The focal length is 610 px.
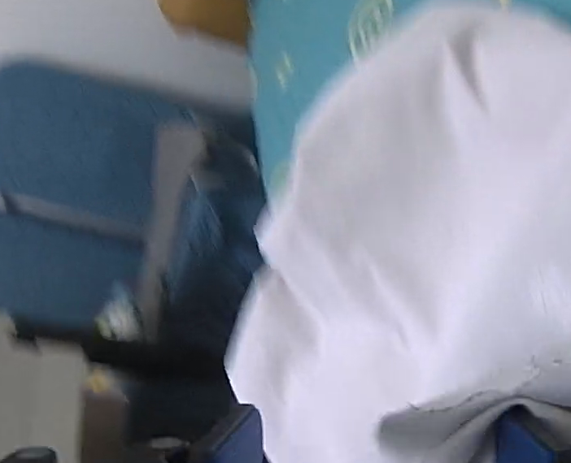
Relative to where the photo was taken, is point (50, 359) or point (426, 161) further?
point (50, 359)

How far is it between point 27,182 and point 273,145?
3.040 feet

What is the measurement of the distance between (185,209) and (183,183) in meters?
0.061

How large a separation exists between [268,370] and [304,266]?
0.090 metres

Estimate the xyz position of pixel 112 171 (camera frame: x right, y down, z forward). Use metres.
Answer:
(-0.420, -0.147, 1.420)

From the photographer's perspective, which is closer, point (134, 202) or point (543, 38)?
point (543, 38)

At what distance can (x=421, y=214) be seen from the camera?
28.7 centimetres

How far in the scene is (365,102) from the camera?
29.0 cm

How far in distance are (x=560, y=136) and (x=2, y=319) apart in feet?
2.758

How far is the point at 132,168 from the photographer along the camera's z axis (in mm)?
1421

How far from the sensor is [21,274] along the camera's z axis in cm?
155.1

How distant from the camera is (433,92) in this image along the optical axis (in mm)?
272

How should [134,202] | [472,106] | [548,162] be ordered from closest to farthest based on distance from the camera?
[548,162] < [472,106] < [134,202]

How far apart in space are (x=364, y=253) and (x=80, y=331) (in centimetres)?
69.9

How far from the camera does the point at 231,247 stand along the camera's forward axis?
1117mm

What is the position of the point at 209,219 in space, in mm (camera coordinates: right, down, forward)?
(-135, -22, 1069)

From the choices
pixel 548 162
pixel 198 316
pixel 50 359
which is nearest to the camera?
pixel 548 162

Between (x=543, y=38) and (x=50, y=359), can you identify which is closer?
(x=543, y=38)

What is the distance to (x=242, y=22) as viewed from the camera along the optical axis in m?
1.131

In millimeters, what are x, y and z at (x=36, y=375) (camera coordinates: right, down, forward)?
(-363, 198, 800)

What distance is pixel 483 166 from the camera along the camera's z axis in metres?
0.259

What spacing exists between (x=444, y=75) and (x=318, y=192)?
0.087 m

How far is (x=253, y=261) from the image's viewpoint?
1151 millimetres
